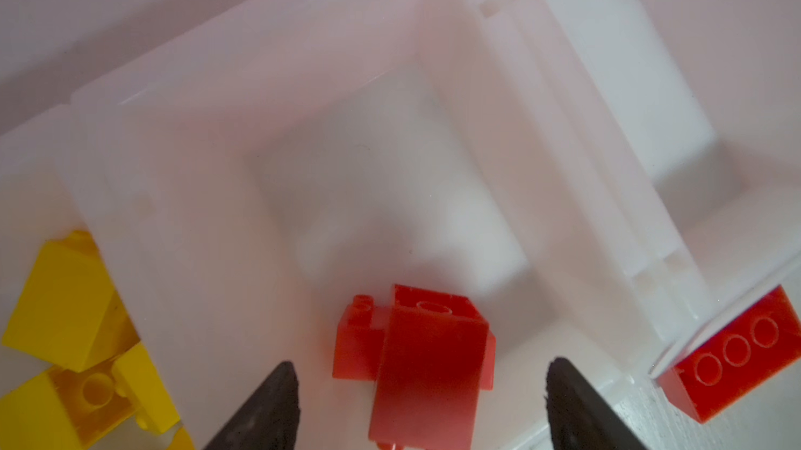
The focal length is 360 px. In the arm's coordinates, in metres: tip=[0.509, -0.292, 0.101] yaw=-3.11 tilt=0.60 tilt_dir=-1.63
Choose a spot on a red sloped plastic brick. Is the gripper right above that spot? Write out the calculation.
Red sloped plastic brick: at (423, 367)
Spot straight below the gripper: (409, 359)
Error right in the picture ≈ 0.005 m
Error up in the picture ≈ -0.003 m
Picture right, in the arm's axes = (cos(yaw), sin(yaw)) = (cos(-3.11), sin(-3.11)) = (-1.000, -0.032)
Picture up, in the arm's axes = (-sin(yaw), cos(yaw)) = (0.032, -1.000)
Move = error right × picture right + error up × picture up = 0.005 × (-1.000, -0.032) + (-0.003) × (0.032, -1.000) = (-0.005, 0.003) m
Target = tip + move = (0.509, -0.292) + (-0.005, 0.003) = (0.504, -0.289) m
Distance to move = √((-0.005)² + 0.003²) = 0.006 m
Lined up (within 0.02 m)? 0.006 < 0.02, so yes
